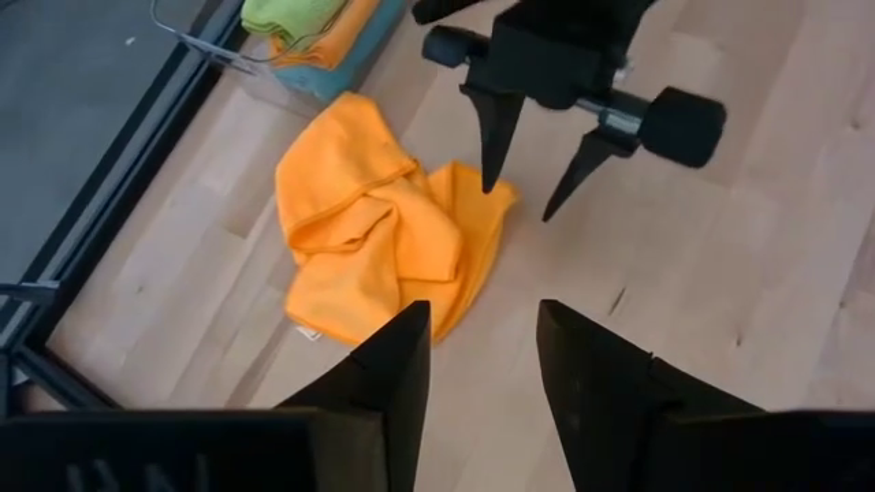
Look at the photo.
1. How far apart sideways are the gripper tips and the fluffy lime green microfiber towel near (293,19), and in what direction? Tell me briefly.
About 14.1 cm to the left.
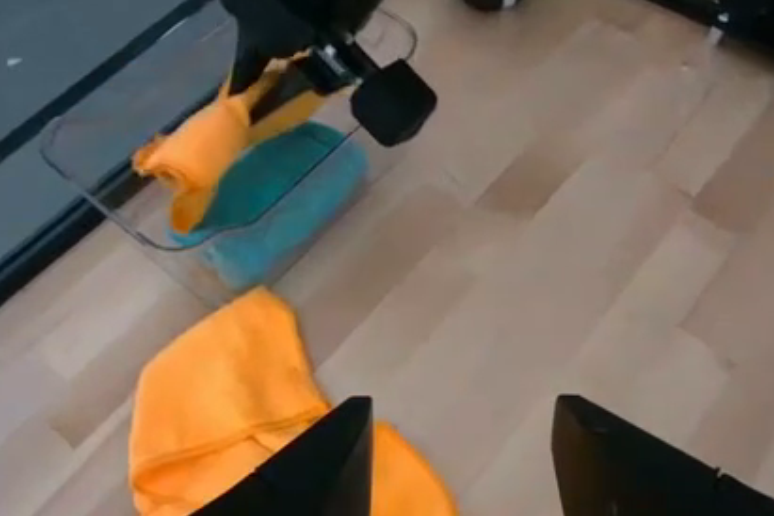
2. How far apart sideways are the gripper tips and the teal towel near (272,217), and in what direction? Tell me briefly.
About 10.6 cm to the left.
